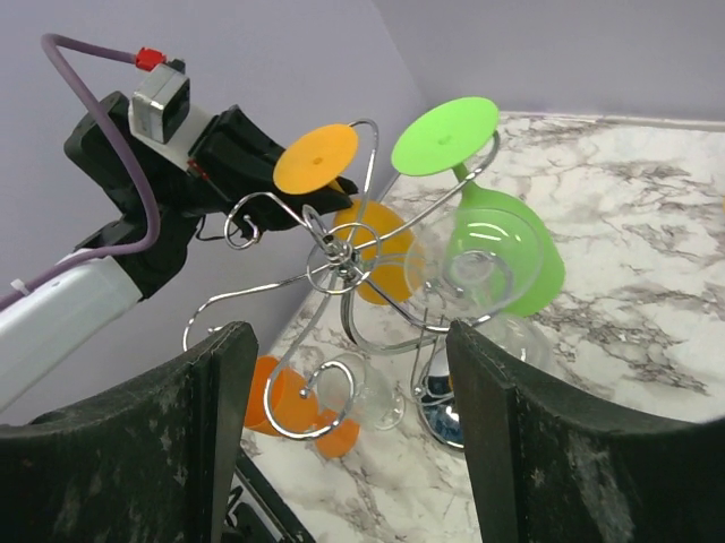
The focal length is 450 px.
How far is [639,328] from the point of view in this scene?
483mm

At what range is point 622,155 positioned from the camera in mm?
608

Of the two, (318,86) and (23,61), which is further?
(318,86)

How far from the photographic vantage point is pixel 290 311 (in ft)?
2.711

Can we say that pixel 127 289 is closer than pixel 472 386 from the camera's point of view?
No

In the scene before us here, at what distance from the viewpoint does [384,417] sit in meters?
0.560

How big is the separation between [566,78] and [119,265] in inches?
25.28

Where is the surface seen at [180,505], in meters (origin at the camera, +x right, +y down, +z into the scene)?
(-0.037, 0.046, 0.088)

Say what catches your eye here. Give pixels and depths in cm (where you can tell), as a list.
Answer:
- wire rack [341,244]
- green glass [504,250]
- orange glass [317,157]
- marbled bench [636,226]: 54.5 cm

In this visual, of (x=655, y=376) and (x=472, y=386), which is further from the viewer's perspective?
(x=655, y=376)

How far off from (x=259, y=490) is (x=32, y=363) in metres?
0.397

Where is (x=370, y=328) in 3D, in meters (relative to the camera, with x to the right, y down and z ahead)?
(0.008, 0.082, 0.676)

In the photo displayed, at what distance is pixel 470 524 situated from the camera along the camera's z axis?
0.469 m

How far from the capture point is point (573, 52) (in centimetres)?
60.4

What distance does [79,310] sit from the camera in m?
0.346

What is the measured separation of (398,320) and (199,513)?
0.566m

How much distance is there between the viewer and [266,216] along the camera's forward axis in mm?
384

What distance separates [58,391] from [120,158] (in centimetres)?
41.1
